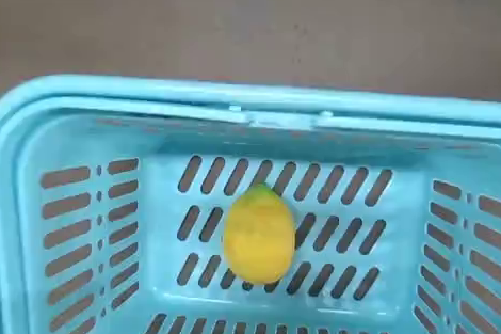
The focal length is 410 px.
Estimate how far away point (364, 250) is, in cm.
39.0
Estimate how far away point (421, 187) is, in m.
0.370
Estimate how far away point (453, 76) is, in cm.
35.3
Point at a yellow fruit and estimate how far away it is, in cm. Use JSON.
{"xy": [259, 234], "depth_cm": 33.7}
